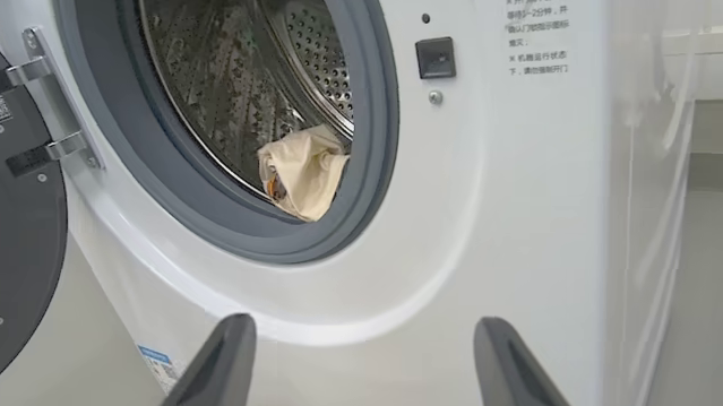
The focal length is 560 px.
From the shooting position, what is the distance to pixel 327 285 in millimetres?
472

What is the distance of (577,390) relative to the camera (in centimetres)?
35.5

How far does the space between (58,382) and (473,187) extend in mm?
852

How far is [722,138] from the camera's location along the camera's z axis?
3.042 feet

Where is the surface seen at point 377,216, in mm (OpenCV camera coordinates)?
(12, 10, 406)

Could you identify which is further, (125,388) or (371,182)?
(125,388)

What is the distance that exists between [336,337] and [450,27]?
0.919ft

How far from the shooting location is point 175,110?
563 mm

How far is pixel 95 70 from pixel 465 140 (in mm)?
350

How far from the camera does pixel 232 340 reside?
0.305 ft

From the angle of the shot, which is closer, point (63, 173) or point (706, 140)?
point (63, 173)

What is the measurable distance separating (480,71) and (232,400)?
256 mm

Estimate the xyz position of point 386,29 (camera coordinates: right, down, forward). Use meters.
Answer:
(0.015, -0.100, 0.330)

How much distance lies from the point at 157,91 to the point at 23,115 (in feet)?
0.40

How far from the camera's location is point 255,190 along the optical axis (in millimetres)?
559

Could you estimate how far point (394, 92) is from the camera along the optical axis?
13.66 inches

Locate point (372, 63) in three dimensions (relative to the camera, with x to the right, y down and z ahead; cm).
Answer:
(0.7, -8.3, 33.9)

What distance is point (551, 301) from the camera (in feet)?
1.10

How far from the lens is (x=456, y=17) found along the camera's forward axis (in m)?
0.30

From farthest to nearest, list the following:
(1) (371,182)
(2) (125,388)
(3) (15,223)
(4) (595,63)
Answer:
(2) (125,388), (3) (15,223), (1) (371,182), (4) (595,63)

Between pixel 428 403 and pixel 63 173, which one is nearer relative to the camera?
pixel 428 403

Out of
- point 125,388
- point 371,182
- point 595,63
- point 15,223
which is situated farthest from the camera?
point 125,388

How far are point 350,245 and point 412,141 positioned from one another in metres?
0.12
